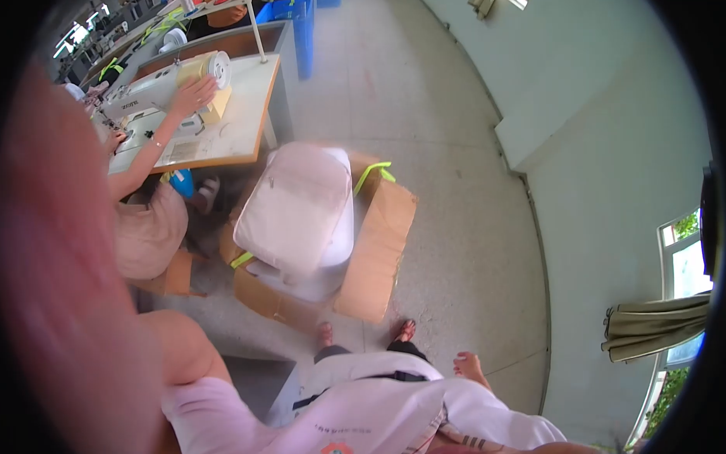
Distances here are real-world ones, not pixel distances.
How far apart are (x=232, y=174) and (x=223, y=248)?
54.1 cm

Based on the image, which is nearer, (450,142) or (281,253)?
(281,253)

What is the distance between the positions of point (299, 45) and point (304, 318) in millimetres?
2172

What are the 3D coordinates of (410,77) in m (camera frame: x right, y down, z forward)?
(0.426, -1.295, 1.753)

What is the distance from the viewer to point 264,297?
0.820 m

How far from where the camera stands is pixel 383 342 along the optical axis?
46.88 inches

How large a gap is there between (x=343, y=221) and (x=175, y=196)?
2.362ft

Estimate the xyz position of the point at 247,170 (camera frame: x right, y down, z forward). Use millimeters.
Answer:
(-654, -316, 1206)

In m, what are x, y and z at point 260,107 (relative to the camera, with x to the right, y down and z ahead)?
(-0.327, -0.384, 0.645)

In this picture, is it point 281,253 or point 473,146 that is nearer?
point 281,253

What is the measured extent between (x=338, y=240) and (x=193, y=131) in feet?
2.012

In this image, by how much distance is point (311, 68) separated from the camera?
5.586ft

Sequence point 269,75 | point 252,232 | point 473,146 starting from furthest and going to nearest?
point 473,146 > point 269,75 > point 252,232

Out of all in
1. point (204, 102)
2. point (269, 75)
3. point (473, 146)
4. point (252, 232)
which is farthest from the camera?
point (473, 146)

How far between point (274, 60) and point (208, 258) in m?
1.124

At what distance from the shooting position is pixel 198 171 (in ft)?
3.725

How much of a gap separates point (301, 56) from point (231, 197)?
4.887 ft

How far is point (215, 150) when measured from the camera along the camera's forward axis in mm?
588

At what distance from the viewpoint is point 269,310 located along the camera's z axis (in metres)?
0.847

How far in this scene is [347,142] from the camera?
5.013 feet

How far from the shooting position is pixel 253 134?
612 mm

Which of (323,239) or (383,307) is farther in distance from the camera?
(383,307)

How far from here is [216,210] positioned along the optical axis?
3.983 feet
